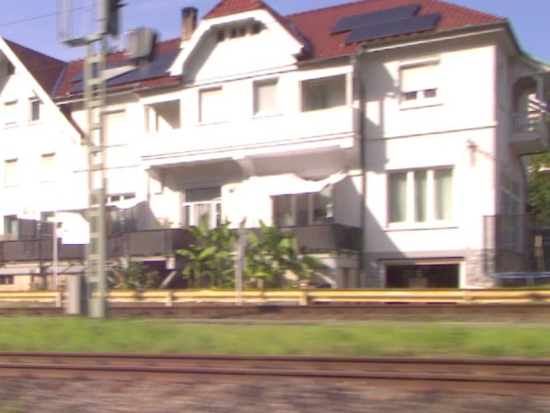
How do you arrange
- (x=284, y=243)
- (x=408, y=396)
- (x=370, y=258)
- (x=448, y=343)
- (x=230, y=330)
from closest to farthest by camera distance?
1. (x=408, y=396)
2. (x=448, y=343)
3. (x=230, y=330)
4. (x=284, y=243)
5. (x=370, y=258)

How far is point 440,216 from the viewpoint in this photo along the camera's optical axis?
96.6 feet

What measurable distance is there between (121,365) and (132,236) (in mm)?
19278

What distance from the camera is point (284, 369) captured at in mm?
8689

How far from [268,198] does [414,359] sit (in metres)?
23.4

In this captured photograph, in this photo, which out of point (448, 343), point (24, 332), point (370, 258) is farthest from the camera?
point (370, 258)

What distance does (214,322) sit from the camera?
45.6ft

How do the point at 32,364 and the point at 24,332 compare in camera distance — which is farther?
the point at 24,332

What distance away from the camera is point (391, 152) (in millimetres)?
29877

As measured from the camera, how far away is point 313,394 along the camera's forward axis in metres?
6.55

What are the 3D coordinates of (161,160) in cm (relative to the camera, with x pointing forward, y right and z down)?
(3235, -470, -183)

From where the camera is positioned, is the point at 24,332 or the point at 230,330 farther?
the point at 24,332

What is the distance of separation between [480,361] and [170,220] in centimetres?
2578

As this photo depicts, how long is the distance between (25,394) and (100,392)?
2.48 feet

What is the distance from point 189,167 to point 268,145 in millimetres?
4096

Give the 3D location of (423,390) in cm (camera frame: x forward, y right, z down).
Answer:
(668, 121, 147)

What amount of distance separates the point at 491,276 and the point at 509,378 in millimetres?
18251

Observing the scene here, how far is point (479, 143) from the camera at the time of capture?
2874cm

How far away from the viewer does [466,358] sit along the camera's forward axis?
9.22 m

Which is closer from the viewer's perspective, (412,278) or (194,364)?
(194,364)

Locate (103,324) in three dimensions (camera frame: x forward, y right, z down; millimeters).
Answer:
(12868, -2877, 1885)

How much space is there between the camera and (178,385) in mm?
7179

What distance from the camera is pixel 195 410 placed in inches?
252
